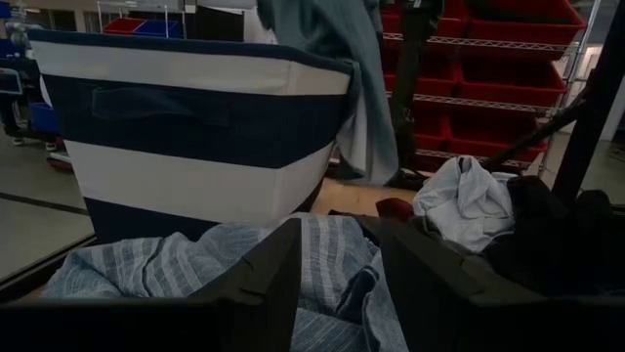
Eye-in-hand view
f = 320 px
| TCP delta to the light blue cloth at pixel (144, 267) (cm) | 14.0 to the left, 8.9 down and 10.3 forward |
